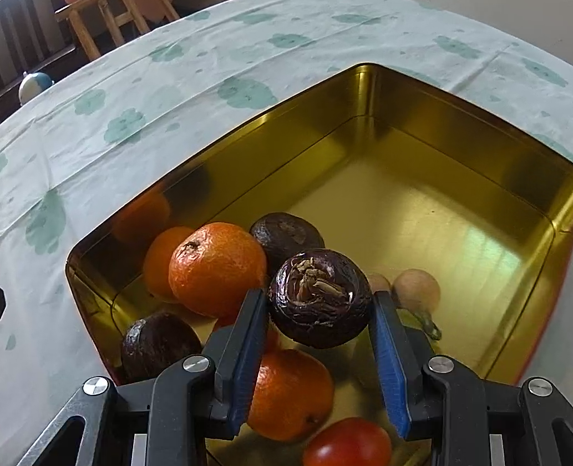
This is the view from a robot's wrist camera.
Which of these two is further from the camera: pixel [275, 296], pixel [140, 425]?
Pixel [275, 296]
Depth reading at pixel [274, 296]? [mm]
117 millimeters
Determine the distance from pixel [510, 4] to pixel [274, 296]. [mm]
1007 millimeters
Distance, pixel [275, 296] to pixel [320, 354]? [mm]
56 millimeters
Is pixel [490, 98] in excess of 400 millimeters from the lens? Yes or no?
No
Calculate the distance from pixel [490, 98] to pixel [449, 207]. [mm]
164 millimeters
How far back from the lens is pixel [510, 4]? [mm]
618 millimeters
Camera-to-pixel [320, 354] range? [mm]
154 millimeters
